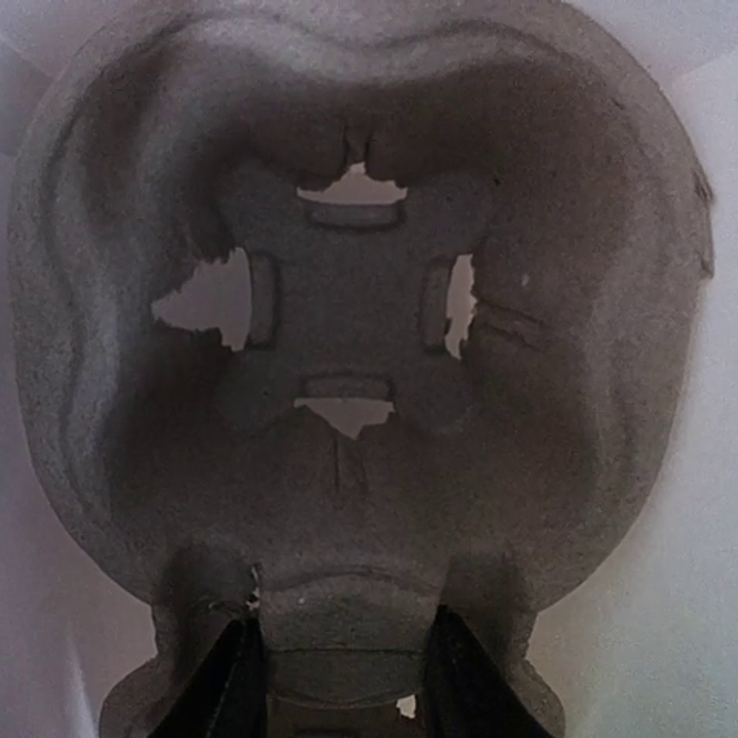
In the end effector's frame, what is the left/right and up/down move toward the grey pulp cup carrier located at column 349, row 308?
0.002 meters to the right / 0.051 meters up
